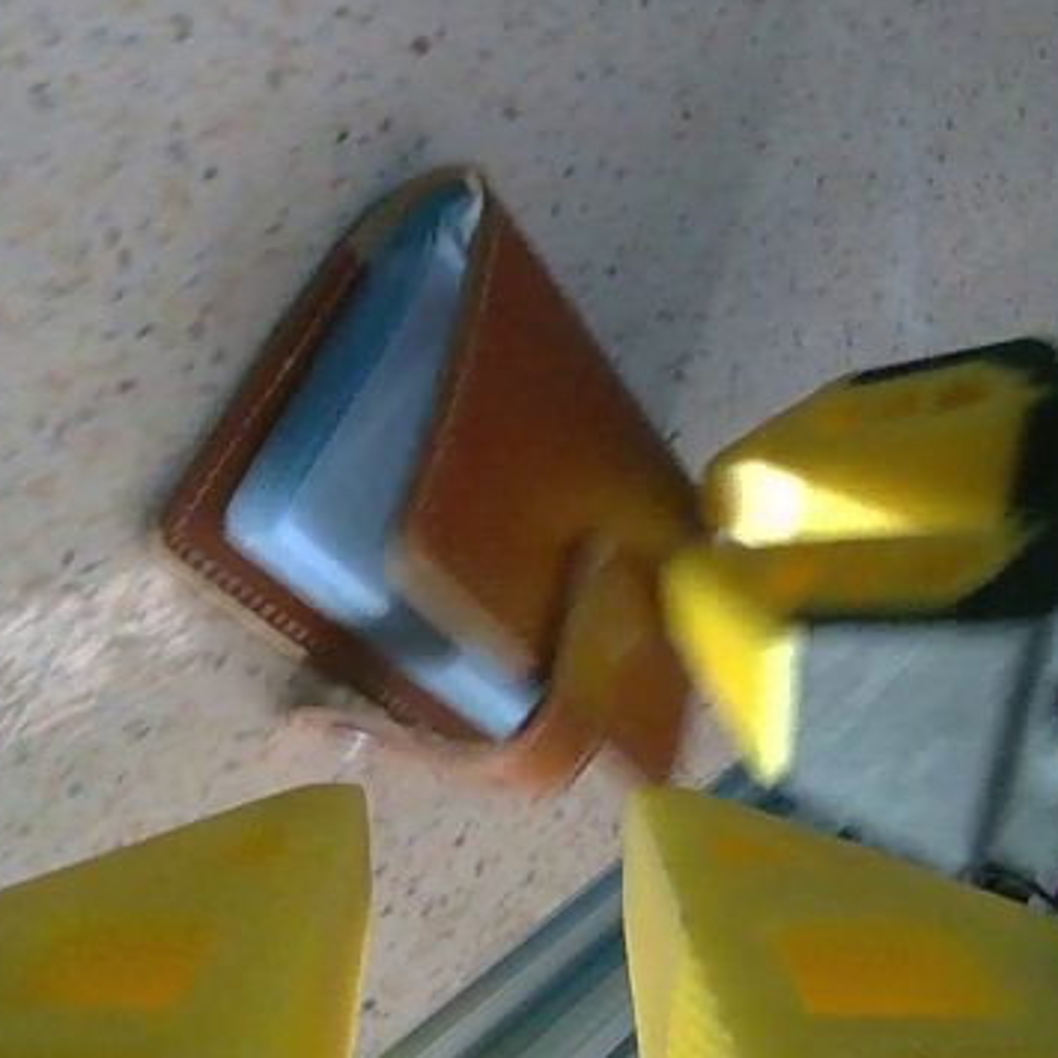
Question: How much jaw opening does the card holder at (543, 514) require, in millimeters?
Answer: roughly 74 millimeters

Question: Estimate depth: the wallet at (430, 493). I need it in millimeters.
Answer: roughly 177 millimeters

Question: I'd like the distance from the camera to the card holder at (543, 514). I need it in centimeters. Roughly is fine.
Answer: roughly 19 centimeters

